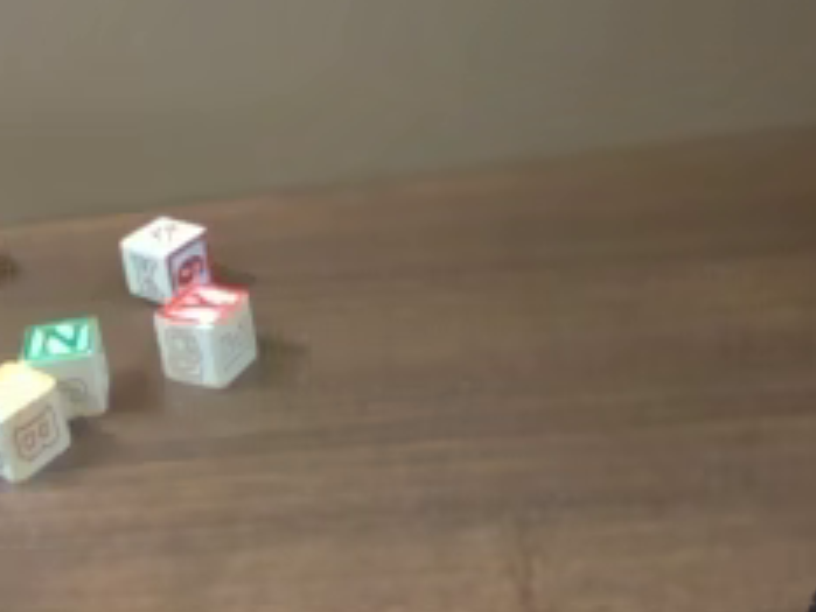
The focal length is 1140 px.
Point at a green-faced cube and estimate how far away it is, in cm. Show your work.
Pixel: (64, 351)
Edges: (64, 319), (64, 407)
Size in the image = 407 - 319 = 88 px
Physical size ≈ 3.5 cm
Distance from the camera = focal length * physical size / size in the image = 1140 * 3.5 / 88 = 45.3 cm
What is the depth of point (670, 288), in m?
0.49
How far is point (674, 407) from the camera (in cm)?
41.4
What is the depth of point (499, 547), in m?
0.36
